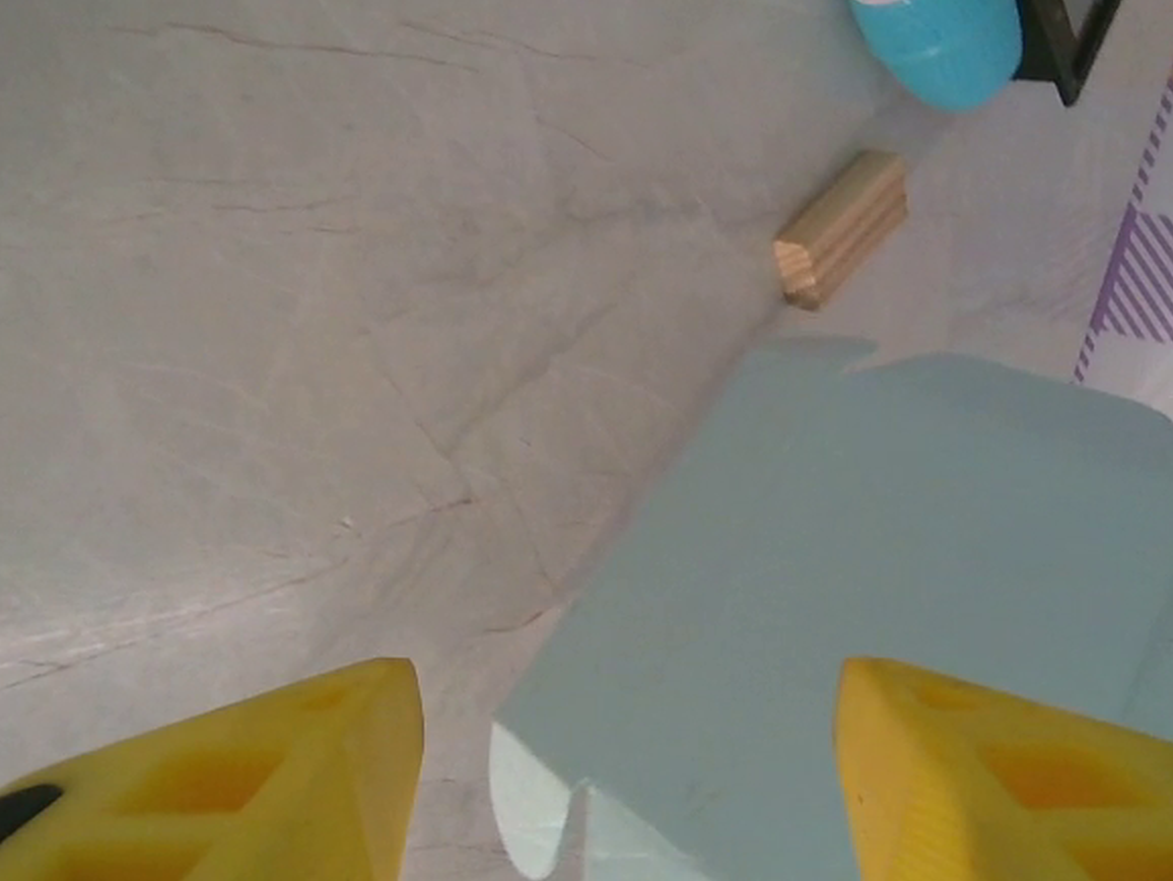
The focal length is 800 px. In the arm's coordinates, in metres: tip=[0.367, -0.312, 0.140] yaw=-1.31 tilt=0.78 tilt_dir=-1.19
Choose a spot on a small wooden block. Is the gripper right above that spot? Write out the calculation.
Small wooden block: pixel (829, 240)
Where the gripper would land: (243, 427)
Offset right in the picture ~ 0.190 m
Offset up in the picture ~ 0.019 m
Picture right, in the arm's axes = (cos(yaw), sin(yaw)) = (cos(-1.31), sin(-1.31)) = (0.258, -0.966)
Picture up, in the arm's axes = (-sin(yaw), cos(yaw)) = (0.966, 0.258)
Move = offset right * picture right + offset up * picture up = 0.190 * (0.258, -0.966) + 0.019 * (0.966, 0.258) = (0.067, -0.179) m
Goal = tip + move = (0.367, -0.312) + (0.067, -0.179) = (0.434, -0.491) m
Distance to move = sqrt(0.067**2 + (-0.179)**2) = 0.191 m
Lined up (within 0.02 m)? 0.191 >= 0.02, so no
